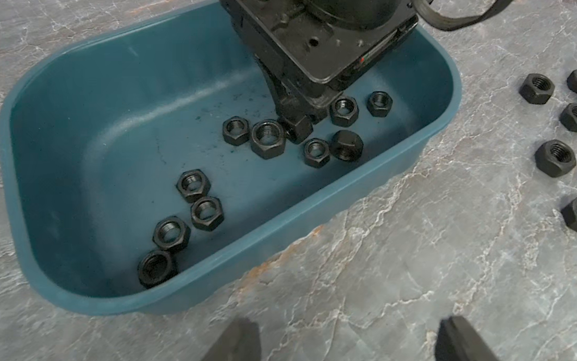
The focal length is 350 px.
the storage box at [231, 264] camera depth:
6.9 in
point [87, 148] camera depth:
10.4 in
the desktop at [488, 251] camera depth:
8.7 in
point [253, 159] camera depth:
10.2 in
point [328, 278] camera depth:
8.7 in
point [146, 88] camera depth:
10.4 in
